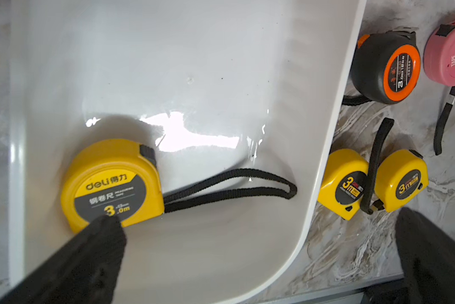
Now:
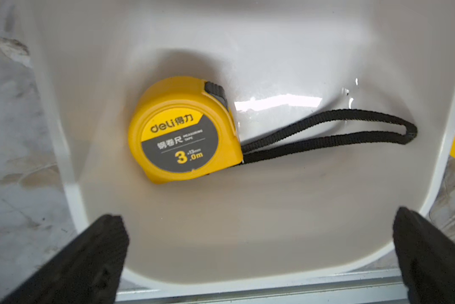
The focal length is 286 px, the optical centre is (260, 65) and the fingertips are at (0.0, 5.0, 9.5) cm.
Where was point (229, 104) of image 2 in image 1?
[157, 164]
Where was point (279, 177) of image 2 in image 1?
[192, 225]
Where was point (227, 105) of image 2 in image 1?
[156, 165]
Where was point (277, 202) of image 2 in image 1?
[190, 247]
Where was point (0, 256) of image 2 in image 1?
out of view
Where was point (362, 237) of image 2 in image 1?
[254, 272]
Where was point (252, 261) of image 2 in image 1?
[167, 299]
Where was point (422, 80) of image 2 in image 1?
[300, 152]
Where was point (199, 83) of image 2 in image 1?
[135, 147]
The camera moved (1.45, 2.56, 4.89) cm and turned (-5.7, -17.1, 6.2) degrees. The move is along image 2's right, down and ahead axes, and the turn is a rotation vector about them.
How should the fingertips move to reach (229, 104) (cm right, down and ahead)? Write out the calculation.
Match in image 1: (157, 164)
Lens distortion: small, but non-square pixels can throw off triangulation
Depth by eye: about 17.6 cm
Right of the camera = (x - centre x) * depth / focal length = (229 - 260) * 17.6 / 286 = -1.9 cm
Down from the camera = (y - centre y) * depth / focal length = (104 - 65) * 17.6 / 286 = 2.4 cm
From the fingertips = (right, down, depth) - fingertips = (-1.9, 2.4, 17.6) - (0.0, 5.0, 9.5) = (-1.9, -2.6, 8.1) cm
Between the fingers? no
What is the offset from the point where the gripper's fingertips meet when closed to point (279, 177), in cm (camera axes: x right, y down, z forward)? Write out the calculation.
Match in image 1: (192, 225)
Lens distortion: small, but non-square pixels can throw off triangulation
Depth by eye: about 18.5 cm
Right of the camera: about 1.3 cm
Down from the camera: about 6.8 cm
From the fingertips = (right, down, depth) - fingertips = (1.3, 6.8, 18.5) - (0.0, 5.0, 9.5) = (1.3, 1.8, 9.0) cm
Between the fingers? no
